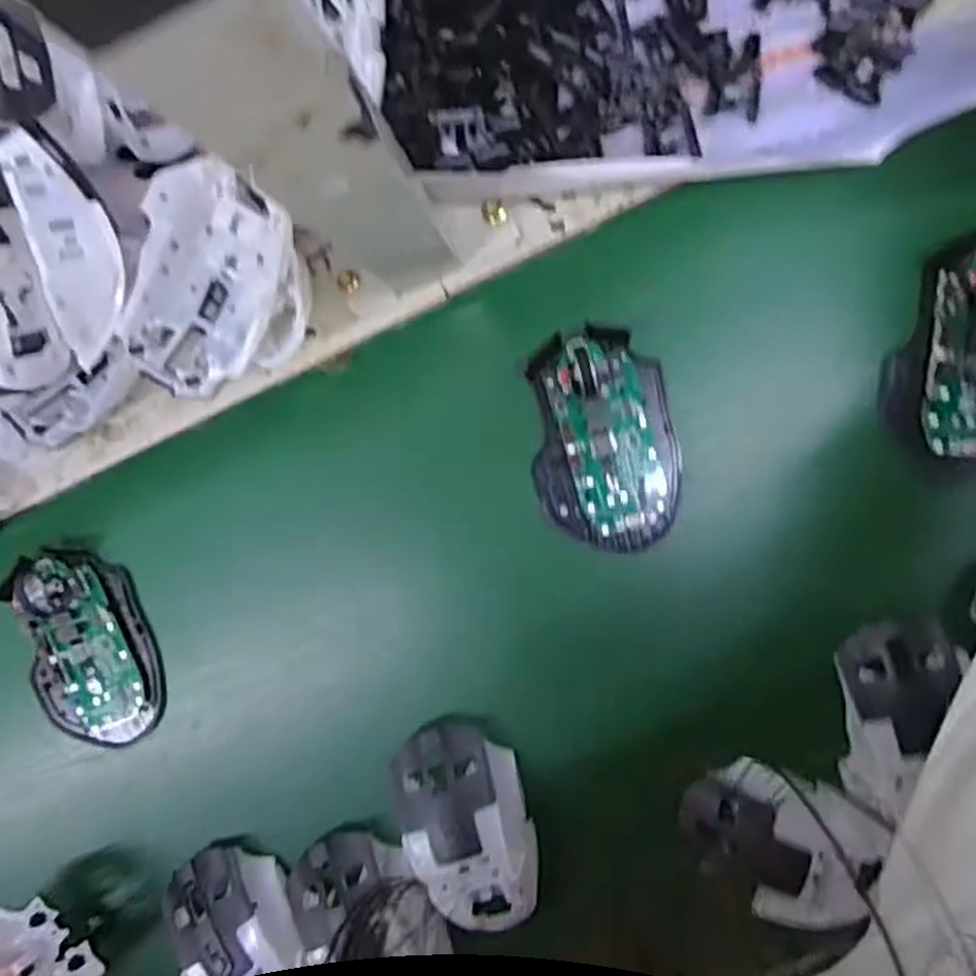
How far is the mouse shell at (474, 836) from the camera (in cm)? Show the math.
Edges: (438, 717), (497, 932)
Physical size ≈ 11.6 cm
Apparent size = √((497 − 438)² + (932 − 717)²) = 223 px
Focal length ≈ 800 px
Depth = focal length × physical size ÷ apparent size = 800 × 11.6 ÷ 223 = 41.6 cm
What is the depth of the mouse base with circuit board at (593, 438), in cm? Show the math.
Edges: (597, 324), (613, 552)
Physical size ≈ 11.7 cm
Apparent size = √((613 − 597)² + (552 − 324)²) = 229 px
Depth = focal length × physical size ÷ apparent size = 800 × 11.7 ÷ 229 = 40.9 cm
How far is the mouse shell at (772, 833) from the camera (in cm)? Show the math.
Edges: (678, 810), (875, 881)
Physical size ≈ 10.8 cm
Apparent size = √((875 − 678)² + (881 − 810)²) = 209 px
Depth = focal length × physical size ÷ apparent size = 800 × 10.8 ÷ 209 = 41.3 cm
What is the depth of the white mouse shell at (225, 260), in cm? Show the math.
Edges: (206, 153), (206, 398)
Physical size ≈ 11.6 cm
Apparent size = 398 − 153 = 245 px
Depth = focal length × physical size ÷ apparent size = 800 × 11.6 ÷ 245 = 37.9 cm
